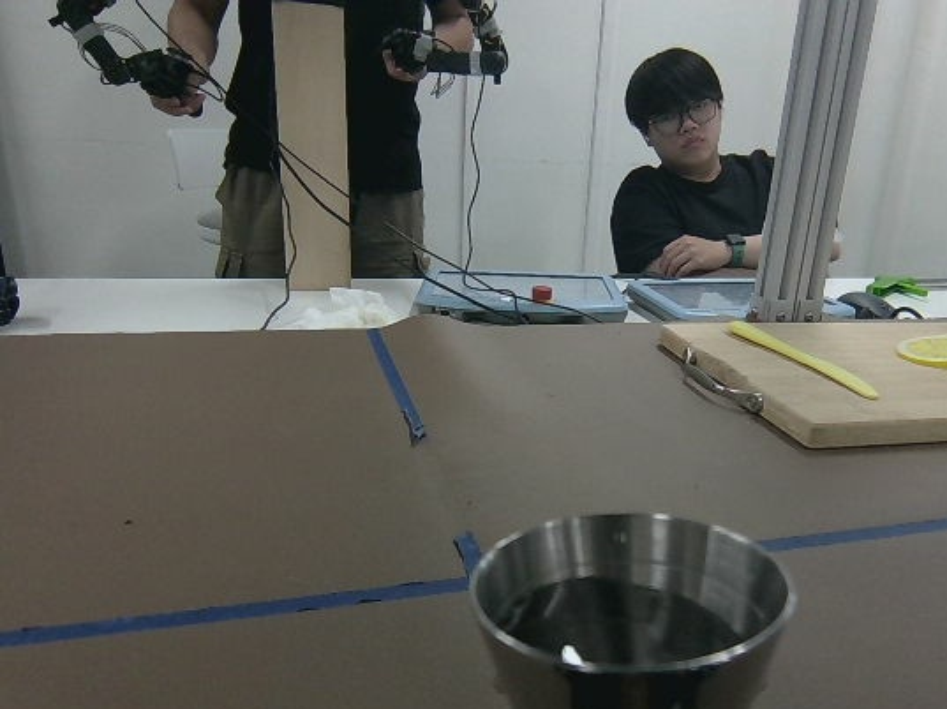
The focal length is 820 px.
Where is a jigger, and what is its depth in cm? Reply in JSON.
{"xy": [632, 626], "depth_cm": 17.3}
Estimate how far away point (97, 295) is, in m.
1.13
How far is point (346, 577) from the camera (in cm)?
34.3
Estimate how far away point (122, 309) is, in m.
1.08
